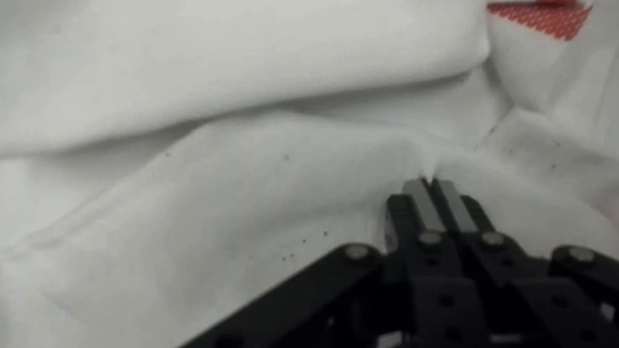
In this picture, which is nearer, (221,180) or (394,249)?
(394,249)

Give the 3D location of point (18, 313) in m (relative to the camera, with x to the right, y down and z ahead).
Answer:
(-0.094, 0.045, 0.173)

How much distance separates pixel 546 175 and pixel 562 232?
0.019 m

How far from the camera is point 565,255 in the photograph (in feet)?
0.398

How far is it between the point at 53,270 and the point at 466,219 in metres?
0.130

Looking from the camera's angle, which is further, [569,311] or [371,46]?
[371,46]

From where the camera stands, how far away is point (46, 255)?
0.558 feet

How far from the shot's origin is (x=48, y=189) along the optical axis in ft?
0.551

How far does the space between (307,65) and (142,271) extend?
3.33 inches

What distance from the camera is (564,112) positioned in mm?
165

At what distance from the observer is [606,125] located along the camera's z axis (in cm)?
16.9

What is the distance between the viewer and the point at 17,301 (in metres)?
0.173

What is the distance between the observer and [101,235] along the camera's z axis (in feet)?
0.553

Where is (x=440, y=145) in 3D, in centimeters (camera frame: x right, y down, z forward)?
(4.1, -0.9, 16.2)

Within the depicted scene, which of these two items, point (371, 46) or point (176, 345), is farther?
point (176, 345)

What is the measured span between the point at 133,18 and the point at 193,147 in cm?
4.2

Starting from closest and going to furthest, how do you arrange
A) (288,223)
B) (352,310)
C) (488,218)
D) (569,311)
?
1. (569,311)
2. (352,310)
3. (488,218)
4. (288,223)

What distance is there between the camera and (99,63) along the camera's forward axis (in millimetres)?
144

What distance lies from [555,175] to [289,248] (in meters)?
0.089

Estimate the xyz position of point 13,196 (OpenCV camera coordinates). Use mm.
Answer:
(-93, 7, 167)

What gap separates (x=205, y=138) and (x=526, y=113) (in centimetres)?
10.2

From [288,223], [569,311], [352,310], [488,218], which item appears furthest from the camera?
[288,223]

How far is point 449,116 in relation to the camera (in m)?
0.166
